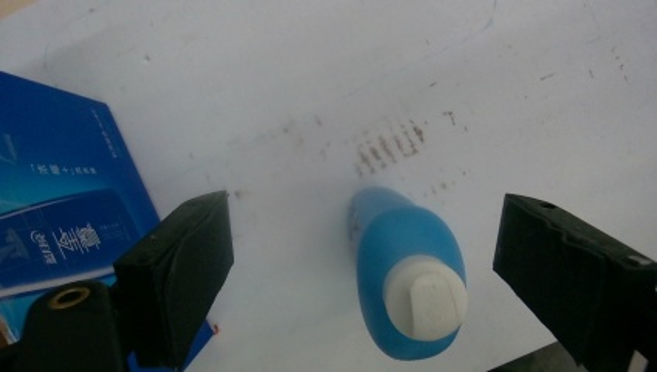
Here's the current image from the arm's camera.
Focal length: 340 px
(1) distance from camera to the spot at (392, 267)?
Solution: 5.6 inches
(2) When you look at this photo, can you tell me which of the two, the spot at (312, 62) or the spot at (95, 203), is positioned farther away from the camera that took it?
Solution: the spot at (312, 62)
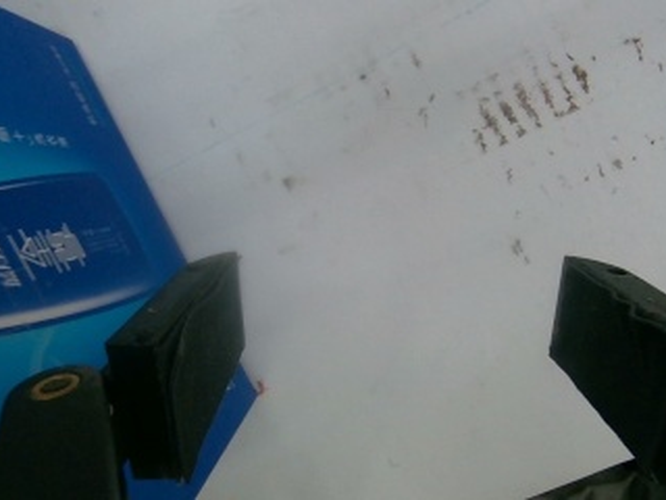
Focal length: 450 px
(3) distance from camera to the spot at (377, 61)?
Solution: 10.3 inches
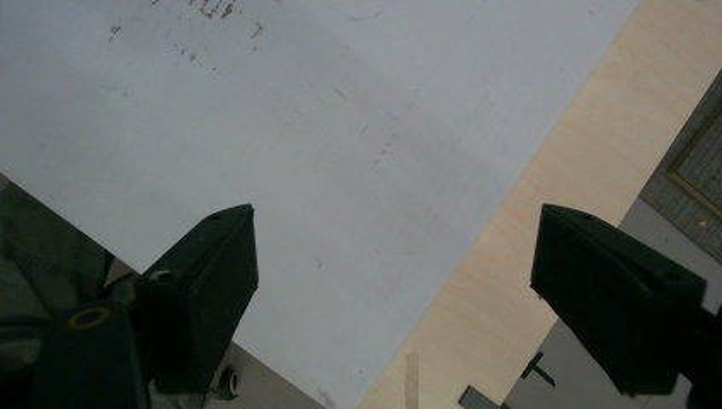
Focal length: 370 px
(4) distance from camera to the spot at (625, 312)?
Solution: 2.7 inches
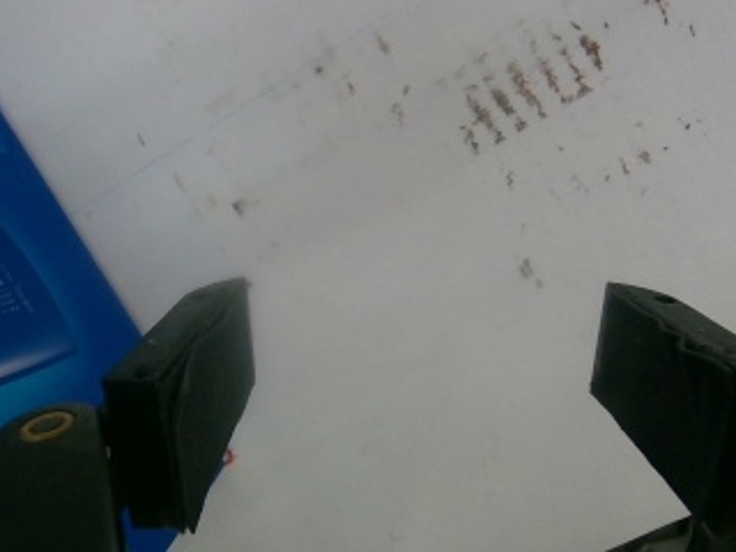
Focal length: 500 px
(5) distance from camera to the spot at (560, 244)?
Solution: 9.5 inches
